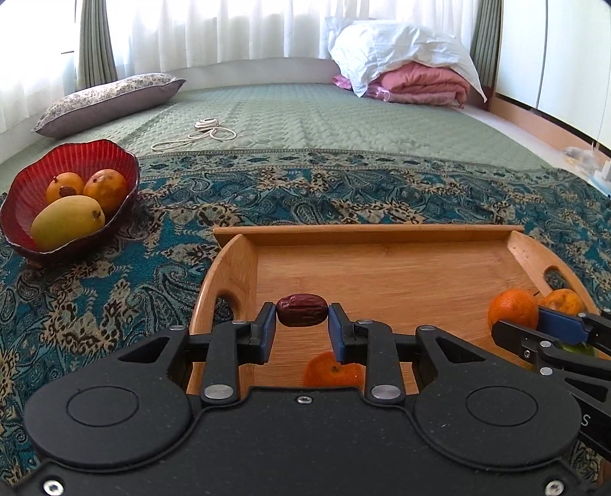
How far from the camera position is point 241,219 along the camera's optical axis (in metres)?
0.320

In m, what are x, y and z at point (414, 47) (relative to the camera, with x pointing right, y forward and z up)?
(0.500, 1.001, 0.876)

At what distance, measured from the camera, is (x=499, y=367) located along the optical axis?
0.199 feet

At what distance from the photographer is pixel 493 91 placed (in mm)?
1250

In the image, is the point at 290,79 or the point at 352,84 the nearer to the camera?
the point at 352,84

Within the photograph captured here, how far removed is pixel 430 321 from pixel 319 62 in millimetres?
1505

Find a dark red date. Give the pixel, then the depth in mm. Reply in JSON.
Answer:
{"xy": [302, 309], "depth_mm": 150}

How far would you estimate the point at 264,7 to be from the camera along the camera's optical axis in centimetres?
108.4

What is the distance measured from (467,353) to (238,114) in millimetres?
840

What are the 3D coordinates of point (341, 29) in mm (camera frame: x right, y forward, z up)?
(189, 1159, 1078)

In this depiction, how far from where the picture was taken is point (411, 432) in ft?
0.149

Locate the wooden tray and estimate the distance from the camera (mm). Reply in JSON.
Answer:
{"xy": [367, 231], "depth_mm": 277}

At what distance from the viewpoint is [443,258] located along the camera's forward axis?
0.271 m

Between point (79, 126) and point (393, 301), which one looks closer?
point (393, 301)

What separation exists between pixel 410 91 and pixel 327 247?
112.2 cm

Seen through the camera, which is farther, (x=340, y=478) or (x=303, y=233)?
(x=303, y=233)

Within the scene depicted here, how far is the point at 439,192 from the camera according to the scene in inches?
15.56

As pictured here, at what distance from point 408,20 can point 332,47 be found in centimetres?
50.5

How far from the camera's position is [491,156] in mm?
617

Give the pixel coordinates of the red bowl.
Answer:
(27, 191)
